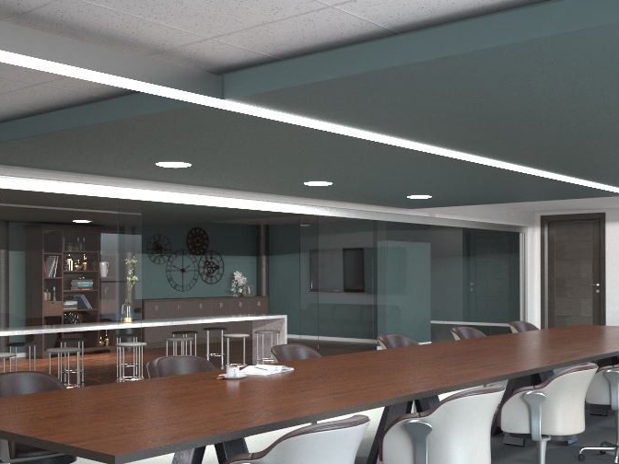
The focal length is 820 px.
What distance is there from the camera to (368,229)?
31.2 feet

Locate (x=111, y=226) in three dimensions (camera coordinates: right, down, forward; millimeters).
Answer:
(-1627, -46, 6869)

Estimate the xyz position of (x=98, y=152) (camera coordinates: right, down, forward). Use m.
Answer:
(-1.36, -0.51, 5.41)

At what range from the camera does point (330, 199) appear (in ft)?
28.4

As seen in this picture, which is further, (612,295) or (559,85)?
(612,295)

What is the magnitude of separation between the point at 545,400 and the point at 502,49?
201 cm

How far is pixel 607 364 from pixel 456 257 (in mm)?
4068

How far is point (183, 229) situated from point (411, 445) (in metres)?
11.9

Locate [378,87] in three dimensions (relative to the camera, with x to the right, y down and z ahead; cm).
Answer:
(29, -61, 350)

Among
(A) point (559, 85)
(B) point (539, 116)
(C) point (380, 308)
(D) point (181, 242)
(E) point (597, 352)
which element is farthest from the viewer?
(D) point (181, 242)

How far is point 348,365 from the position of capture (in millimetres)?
4755

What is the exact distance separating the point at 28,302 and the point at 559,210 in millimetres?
8326

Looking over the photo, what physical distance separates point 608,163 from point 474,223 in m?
5.54

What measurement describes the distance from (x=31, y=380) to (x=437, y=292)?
7.13m

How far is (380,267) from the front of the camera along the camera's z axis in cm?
966

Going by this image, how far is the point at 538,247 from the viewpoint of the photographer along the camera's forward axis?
493 inches

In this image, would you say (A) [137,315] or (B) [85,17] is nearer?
(B) [85,17]

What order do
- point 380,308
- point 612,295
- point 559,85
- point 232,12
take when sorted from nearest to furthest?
point 232,12
point 559,85
point 380,308
point 612,295

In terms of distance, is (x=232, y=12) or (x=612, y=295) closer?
(x=232, y=12)

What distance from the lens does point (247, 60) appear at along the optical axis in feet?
12.1

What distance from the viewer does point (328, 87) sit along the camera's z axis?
138 inches

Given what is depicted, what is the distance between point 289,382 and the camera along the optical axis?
4.00m

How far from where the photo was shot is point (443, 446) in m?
3.34
